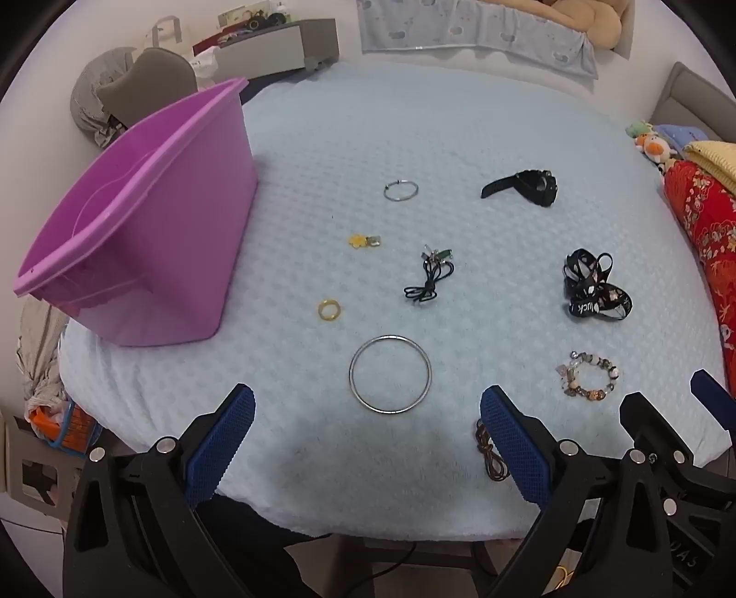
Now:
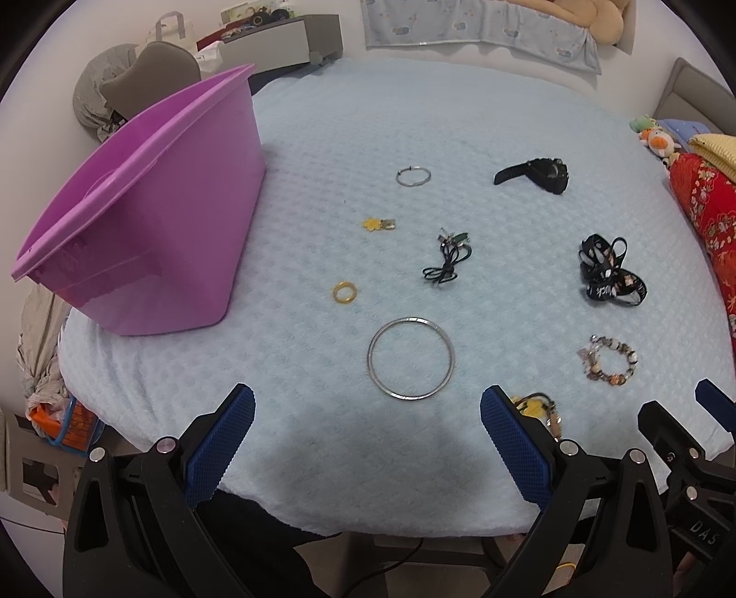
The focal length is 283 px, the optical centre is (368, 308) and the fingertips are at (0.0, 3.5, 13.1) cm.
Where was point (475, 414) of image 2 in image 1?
[451, 427]
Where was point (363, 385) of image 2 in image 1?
[345, 399]
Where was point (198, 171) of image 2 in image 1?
[190, 193]
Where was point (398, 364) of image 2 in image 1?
[378, 380]
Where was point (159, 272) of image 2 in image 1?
[153, 287]
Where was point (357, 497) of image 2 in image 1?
[339, 502]
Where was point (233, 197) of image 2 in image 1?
[225, 213]
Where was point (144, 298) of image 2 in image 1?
[141, 312]
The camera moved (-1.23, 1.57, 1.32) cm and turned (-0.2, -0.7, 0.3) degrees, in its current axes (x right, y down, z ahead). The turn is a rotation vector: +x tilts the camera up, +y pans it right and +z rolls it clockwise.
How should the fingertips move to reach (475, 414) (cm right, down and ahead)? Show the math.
Same point in image 1: (451, 427)
Lens distortion: too large to triangulate
Estimated depth ≈ 20.0 cm
Right of the camera ≈ 8.4 cm
Down from the camera ≈ 8.4 cm
From the fingertips = (right, down, depth) − fingertips = (8.4, 8.4, 20.0) − (0.0, 3.5, 13.1) = (8.4, 4.9, 6.9) cm
Between the fingers? no
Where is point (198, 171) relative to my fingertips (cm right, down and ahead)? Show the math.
Same point in image 1: (190, 193)
Lens distortion: too large to triangulate
Estimated depth ≈ 18.1 cm
Right of the camera ≈ -14.0 cm
Down from the camera ≈ -11.2 cm
From the fingertips = (right, down, depth) − fingertips = (-14.0, -11.2, 18.1) − (0.0, 3.5, 13.1) = (-14.0, -14.7, 5.0) cm
Between the fingers? no
